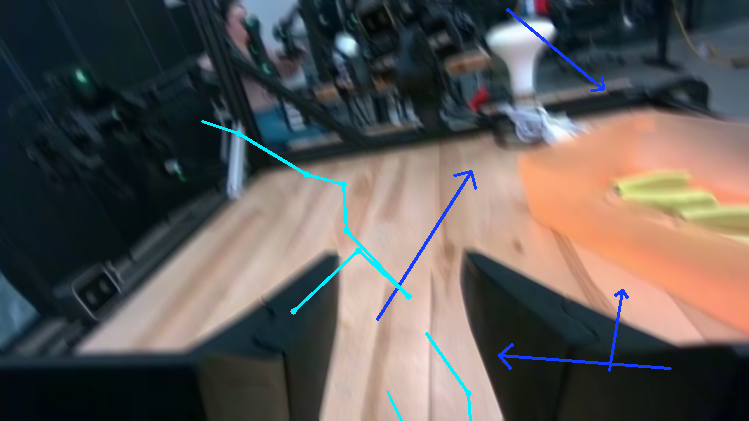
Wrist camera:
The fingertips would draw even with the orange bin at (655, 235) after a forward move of 0.150 m.
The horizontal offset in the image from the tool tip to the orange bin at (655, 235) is 0.192 m to the right.
